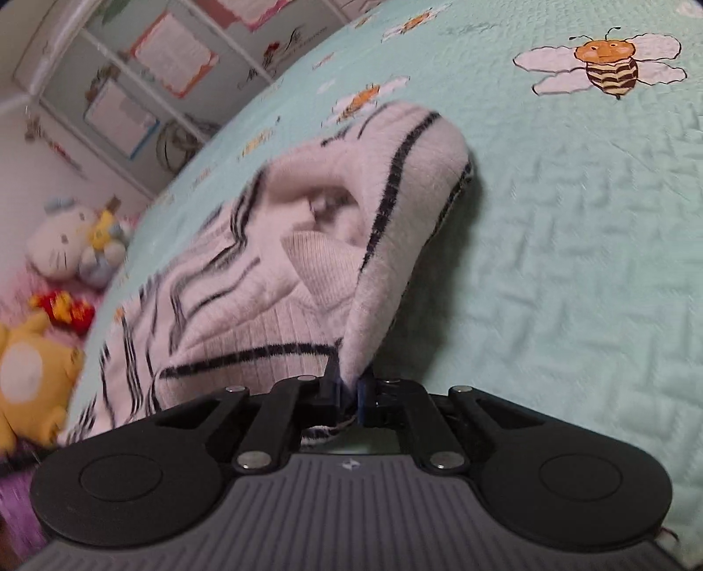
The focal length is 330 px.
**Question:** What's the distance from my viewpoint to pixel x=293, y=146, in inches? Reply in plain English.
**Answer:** 18.4 inches, roughly.

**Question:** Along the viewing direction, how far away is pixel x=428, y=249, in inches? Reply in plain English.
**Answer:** 7.3 inches, roughly.

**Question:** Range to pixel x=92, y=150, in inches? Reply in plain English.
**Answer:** 73.0 inches or so.

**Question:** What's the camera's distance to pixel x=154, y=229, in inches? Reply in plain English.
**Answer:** 39.4 inches, roughly.

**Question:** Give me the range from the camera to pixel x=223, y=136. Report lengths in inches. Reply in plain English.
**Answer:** I'd say 44.7 inches.

